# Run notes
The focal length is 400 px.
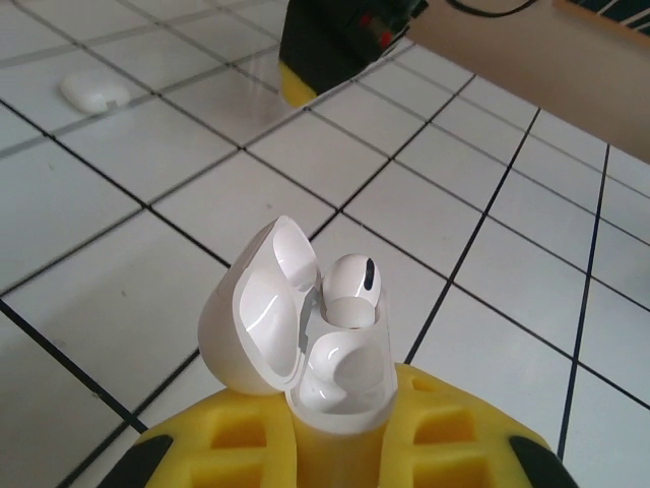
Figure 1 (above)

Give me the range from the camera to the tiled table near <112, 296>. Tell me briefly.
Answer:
That's 0.227 m.
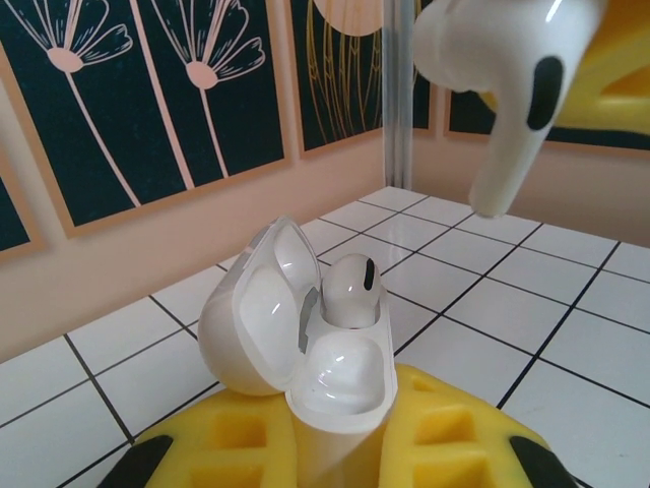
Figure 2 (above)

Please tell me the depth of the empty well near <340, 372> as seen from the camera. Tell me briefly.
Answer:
About 0.079 m.
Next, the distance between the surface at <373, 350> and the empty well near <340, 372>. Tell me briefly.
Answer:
Roughly 0.009 m.
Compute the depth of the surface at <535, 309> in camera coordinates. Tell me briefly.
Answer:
Estimated at 0.428 m.
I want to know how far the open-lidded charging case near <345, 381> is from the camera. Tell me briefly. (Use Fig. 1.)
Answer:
Approximately 0.077 m.
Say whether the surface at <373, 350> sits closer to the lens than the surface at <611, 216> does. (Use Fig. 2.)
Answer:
yes
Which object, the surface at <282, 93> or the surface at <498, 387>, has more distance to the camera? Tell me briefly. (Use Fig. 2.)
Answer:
The surface at <282, 93> is deeper.
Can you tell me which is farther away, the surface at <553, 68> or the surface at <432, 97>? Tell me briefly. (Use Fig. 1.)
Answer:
Farther: the surface at <553, 68>
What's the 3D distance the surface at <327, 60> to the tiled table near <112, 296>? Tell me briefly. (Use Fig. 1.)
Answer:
Approximately 0.190 m.
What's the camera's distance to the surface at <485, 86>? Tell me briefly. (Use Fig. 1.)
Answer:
0.554 m from the camera.
